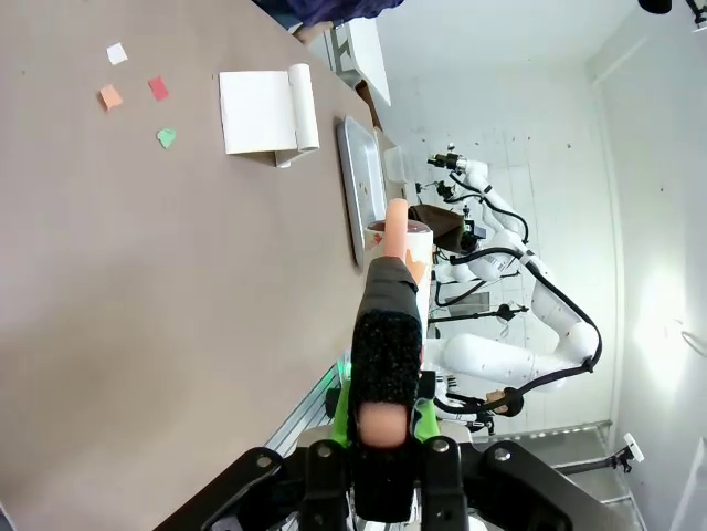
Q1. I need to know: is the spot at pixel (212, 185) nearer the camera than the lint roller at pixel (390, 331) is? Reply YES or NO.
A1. NO

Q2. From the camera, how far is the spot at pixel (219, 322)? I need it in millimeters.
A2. 392 mm

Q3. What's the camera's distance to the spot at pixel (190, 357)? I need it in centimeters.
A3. 34.3 cm

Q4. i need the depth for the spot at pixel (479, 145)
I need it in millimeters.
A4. 3738 mm

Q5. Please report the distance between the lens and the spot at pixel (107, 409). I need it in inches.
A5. 9.5 in

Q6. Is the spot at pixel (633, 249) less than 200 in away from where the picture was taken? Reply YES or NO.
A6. YES

